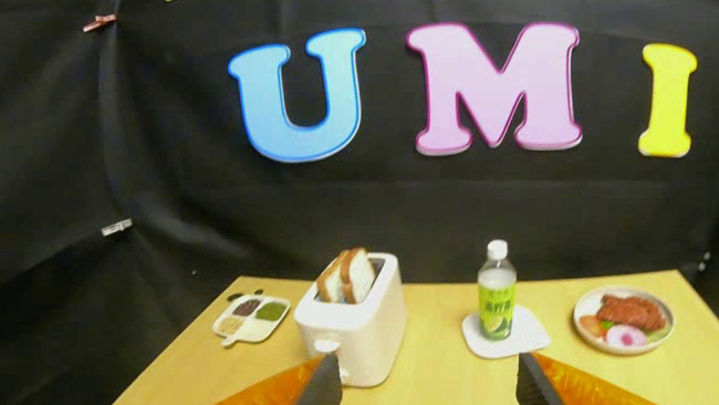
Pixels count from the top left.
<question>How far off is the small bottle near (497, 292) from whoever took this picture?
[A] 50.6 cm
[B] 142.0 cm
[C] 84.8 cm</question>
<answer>[A] 50.6 cm</answer>
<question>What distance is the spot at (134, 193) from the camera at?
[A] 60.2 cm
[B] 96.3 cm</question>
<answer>[B] 96.3 cm</answer>
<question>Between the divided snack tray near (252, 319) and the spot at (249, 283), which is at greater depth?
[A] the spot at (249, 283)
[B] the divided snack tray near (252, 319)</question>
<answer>[A] the spot at (249, 283)</answer>
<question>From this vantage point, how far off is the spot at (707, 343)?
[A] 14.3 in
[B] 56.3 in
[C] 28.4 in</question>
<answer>[A] 14.3 in</answer>
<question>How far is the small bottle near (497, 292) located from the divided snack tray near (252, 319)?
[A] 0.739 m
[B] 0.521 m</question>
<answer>[B] 0.521 m</answer>
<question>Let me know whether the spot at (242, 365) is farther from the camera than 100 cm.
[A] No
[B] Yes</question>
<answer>[A] No</answer>
